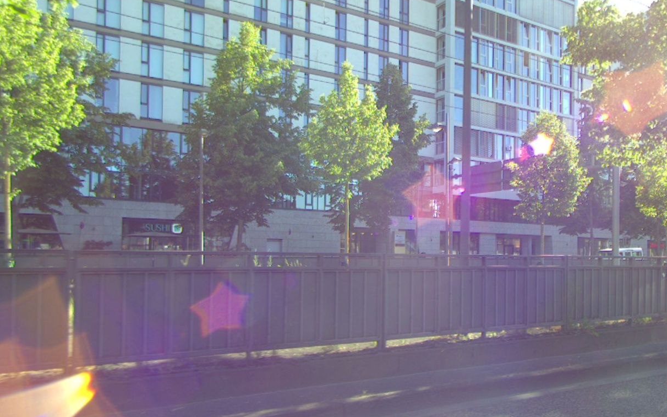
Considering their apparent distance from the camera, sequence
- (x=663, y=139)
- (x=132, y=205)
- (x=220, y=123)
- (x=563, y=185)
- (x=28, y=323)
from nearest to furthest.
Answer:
(x=28, y=323) → (x=663, y=139) → (x=563, y=185) → (x=220, y=123) → (x=132, y=205)

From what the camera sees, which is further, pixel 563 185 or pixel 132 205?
pixel 132 205

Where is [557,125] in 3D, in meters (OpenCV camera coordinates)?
(9.95, -3.54, 23.86)

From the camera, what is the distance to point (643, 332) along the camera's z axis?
24.3 feet

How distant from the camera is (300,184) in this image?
29.4 meters

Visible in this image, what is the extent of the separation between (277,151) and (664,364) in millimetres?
22707

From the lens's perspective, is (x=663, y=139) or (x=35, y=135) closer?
(x=663, y=139)

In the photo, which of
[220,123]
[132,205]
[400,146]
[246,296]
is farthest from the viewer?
[132,205]

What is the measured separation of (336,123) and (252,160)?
9134 millimetres

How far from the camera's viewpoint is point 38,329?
407 centimetres

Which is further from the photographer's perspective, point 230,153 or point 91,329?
point 230,153

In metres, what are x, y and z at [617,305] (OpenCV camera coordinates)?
(4.00, 1.31, 7.41)

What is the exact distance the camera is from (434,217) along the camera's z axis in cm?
5253

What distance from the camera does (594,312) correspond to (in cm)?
707

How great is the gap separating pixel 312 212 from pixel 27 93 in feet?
108

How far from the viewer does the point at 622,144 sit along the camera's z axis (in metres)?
8.87

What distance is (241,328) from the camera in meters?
4.80

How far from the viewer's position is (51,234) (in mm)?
37033

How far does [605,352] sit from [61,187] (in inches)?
950

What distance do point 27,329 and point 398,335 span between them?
11.1ft

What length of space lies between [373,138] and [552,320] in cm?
1217

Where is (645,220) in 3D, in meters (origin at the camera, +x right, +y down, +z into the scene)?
(28.13, 1.05, 47.73)

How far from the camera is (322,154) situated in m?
18.9
